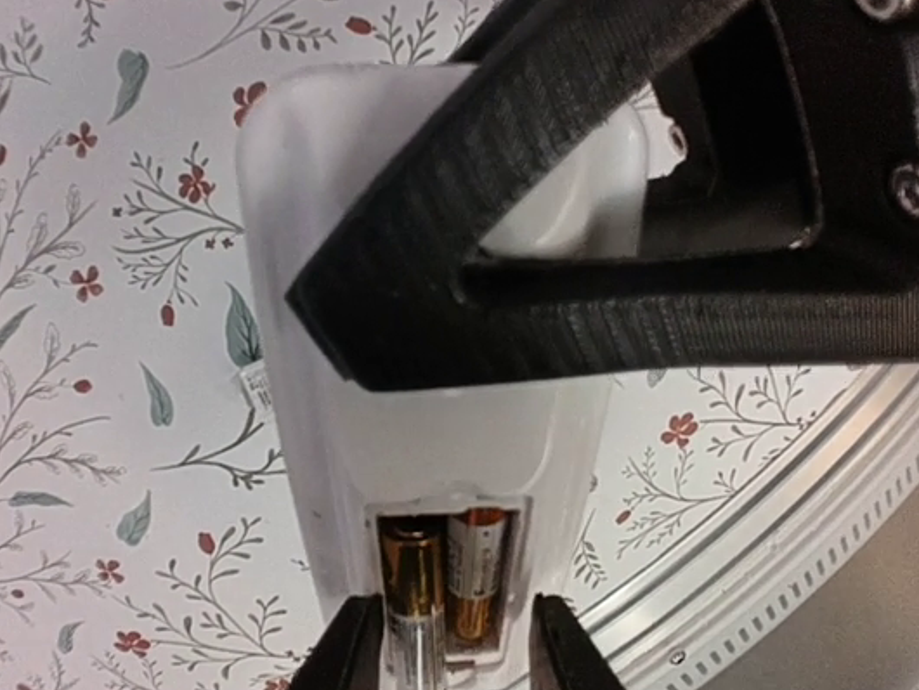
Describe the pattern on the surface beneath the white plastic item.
Floral, with sprigs and leaves

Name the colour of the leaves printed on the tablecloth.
Grey-green

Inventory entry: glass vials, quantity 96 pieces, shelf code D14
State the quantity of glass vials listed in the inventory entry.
96 pieces

How much space is there between your fingertips and the spot at pixel [423, 432]?
1.7 inches

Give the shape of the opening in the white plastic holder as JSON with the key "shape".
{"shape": "rectangular"}

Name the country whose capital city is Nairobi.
Kenya

